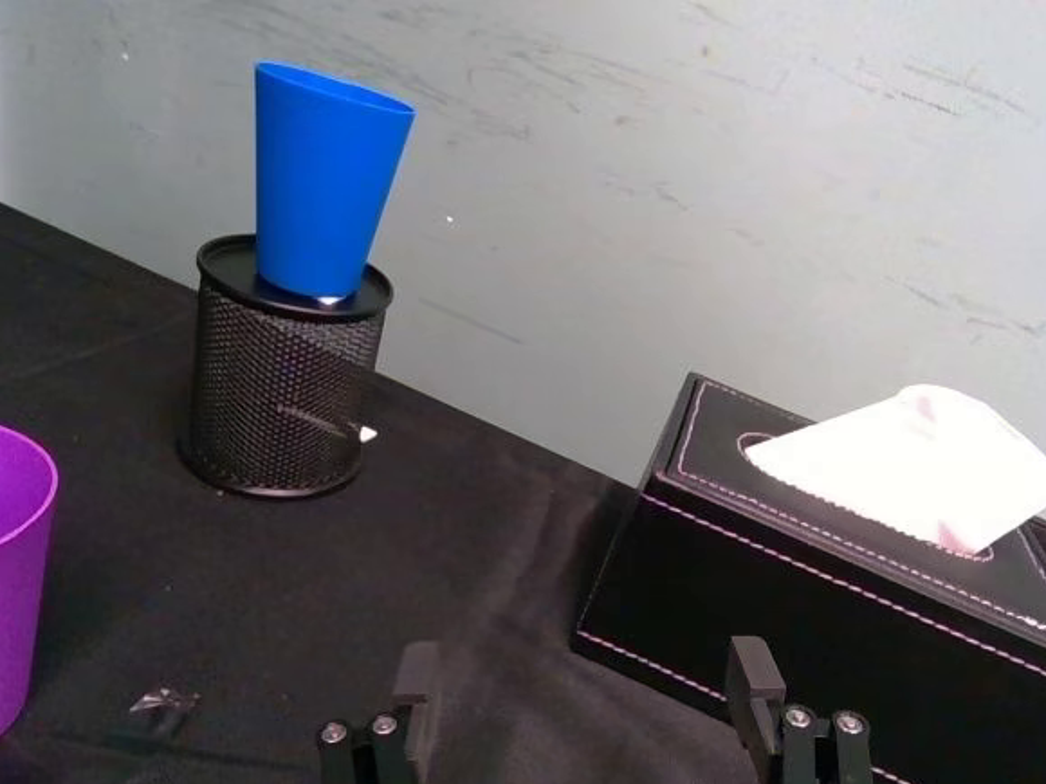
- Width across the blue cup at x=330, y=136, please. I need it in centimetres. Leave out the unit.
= 5.0
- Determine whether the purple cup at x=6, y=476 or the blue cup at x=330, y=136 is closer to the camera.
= purple cup
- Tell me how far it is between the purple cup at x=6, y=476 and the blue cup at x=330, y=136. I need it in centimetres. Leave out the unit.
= 15.8
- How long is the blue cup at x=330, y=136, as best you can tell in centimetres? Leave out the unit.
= 9.4
